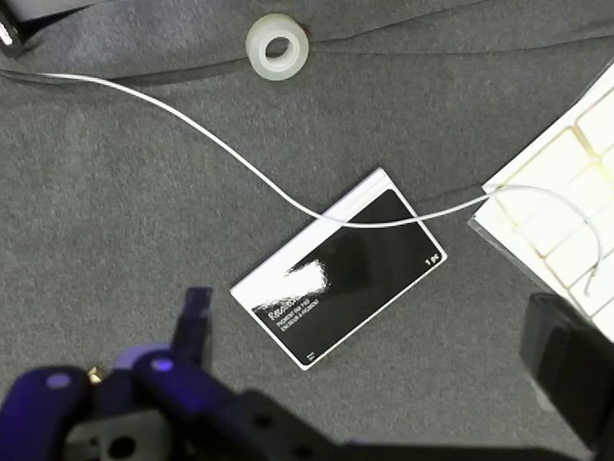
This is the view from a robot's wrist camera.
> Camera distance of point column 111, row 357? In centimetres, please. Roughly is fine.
About 59 cm.
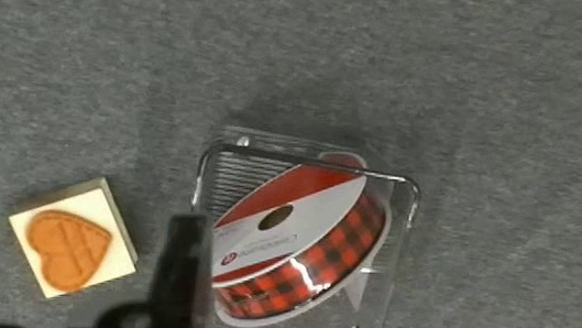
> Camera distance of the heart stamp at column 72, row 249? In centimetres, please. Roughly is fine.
About 42 cm.
